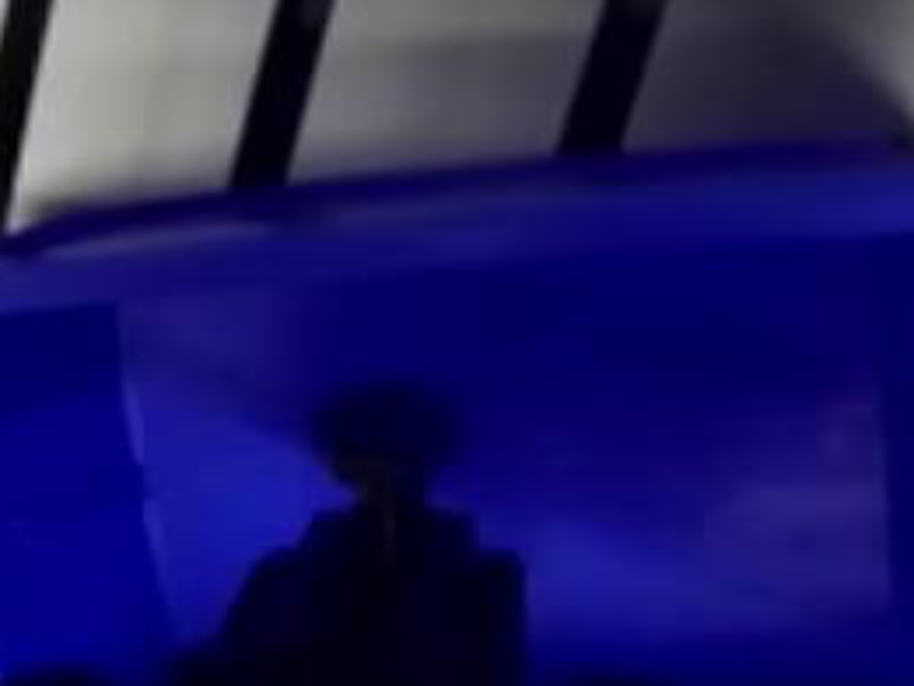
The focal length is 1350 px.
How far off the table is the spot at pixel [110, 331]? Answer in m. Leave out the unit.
0.000

